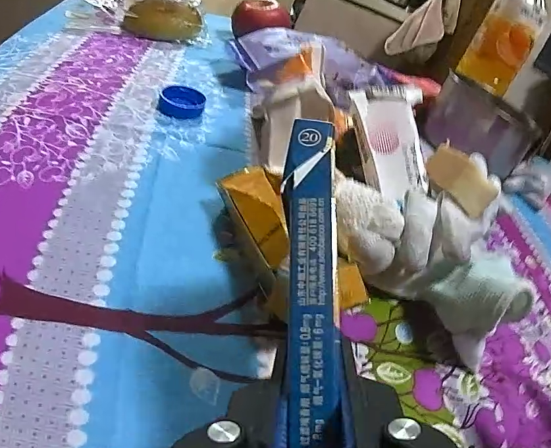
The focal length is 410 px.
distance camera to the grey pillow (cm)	grey pillow not visible
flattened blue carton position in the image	(310, 296)
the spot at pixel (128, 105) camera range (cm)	30
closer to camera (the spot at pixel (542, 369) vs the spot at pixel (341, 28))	spot at pixel (542, 369)
